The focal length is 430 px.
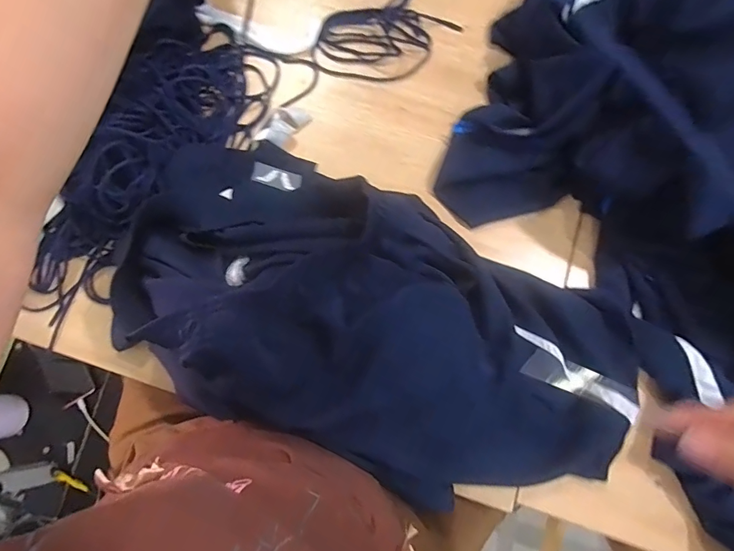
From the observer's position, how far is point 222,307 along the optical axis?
0.371 m

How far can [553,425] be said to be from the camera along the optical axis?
1.586ft

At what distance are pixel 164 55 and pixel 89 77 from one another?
15.44 inches

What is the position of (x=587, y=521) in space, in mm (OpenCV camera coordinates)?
(241, 271, 490)

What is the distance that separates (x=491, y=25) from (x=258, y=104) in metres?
0.340

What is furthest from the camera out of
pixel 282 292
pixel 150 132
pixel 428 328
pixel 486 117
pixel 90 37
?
pixel 486 117

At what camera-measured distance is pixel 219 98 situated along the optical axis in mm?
561

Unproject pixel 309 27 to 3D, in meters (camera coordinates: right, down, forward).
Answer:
(-0.082, -0.346, 0.594)

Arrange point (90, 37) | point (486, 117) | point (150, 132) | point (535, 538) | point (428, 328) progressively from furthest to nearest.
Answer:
point (535, 538) > point (486, 117) > point (150, 132) > point (428, 328) > point (90, 37)

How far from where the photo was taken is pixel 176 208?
17.45 inches

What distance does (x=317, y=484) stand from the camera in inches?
13.92

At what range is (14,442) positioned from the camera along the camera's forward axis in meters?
0.759

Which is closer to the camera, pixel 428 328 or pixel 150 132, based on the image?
pixel 428 328

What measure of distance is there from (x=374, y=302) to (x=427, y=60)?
381mm

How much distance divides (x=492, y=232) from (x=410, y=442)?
0.279m

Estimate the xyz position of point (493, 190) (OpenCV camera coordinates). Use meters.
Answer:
(0.160, -0.108, 0.560)

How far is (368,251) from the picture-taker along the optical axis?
0.427m

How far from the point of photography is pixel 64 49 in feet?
0.640

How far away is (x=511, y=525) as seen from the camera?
1.200 m

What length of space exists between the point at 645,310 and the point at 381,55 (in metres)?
0.473

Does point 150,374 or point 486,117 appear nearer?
point 150,374

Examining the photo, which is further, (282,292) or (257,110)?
(257,110)

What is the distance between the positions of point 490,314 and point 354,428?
0.617 ft
